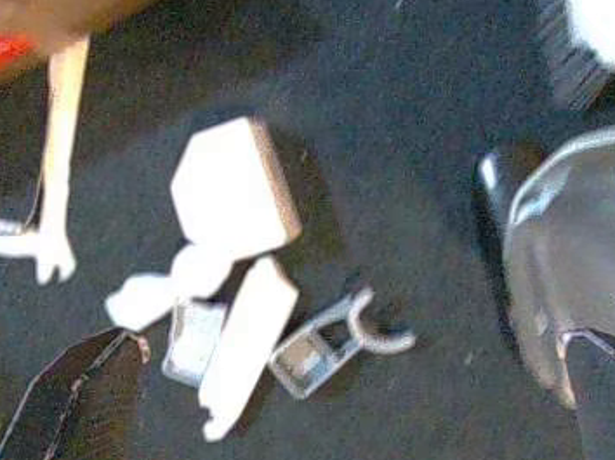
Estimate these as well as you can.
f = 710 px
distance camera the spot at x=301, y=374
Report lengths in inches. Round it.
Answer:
24 in
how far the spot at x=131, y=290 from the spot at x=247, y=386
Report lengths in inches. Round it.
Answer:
5 in
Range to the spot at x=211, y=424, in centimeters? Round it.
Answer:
66 cm
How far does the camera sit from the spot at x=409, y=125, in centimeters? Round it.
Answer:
59 cm
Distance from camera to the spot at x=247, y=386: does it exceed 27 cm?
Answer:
yes
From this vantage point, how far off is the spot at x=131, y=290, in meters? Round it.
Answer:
0.65 m
